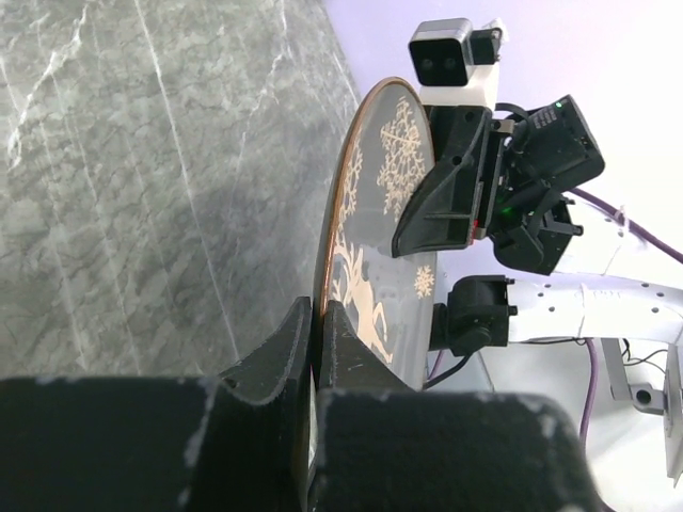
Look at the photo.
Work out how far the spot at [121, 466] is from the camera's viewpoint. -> About 3.0 cm
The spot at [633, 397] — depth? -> About 78.5 cm
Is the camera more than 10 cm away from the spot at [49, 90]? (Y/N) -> Y
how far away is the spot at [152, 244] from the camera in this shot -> About 27.1 cm
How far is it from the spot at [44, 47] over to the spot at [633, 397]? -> About 98.9 cm
